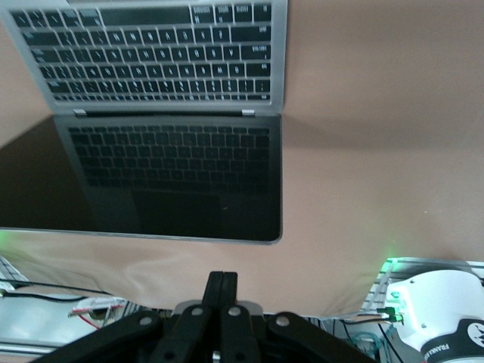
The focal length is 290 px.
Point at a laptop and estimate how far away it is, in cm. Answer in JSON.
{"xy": [162, 91], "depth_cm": 34.5}
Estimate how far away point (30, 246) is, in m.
0.612
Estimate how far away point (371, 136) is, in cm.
37.0
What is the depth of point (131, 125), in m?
0.346
